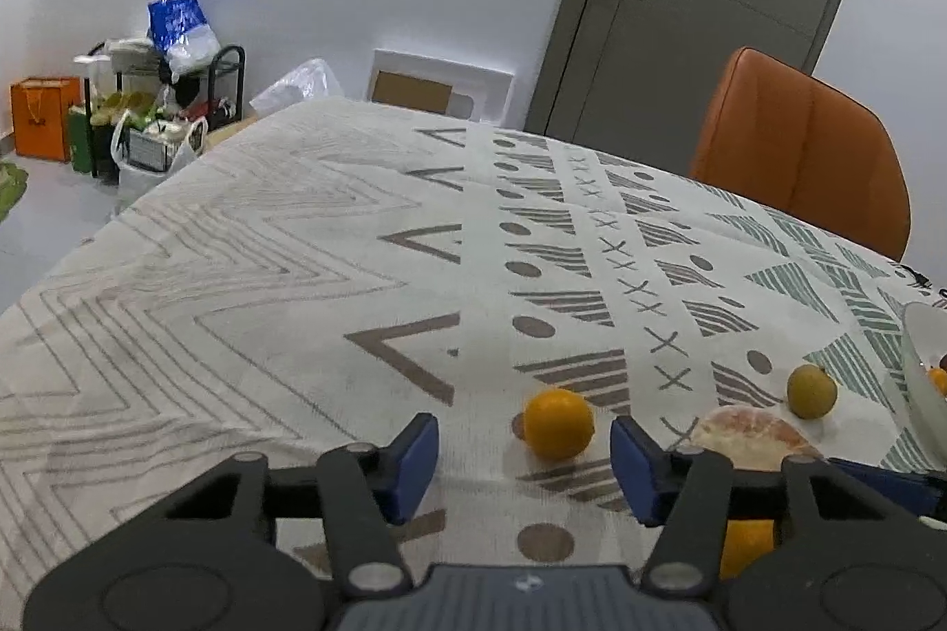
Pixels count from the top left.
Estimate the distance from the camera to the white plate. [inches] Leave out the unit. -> 11.8
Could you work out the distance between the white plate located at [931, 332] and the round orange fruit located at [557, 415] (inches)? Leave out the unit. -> 12.9
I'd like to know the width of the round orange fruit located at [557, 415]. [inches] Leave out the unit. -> 0.9
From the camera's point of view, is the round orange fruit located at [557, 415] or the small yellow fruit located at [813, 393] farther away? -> small yellow fruit
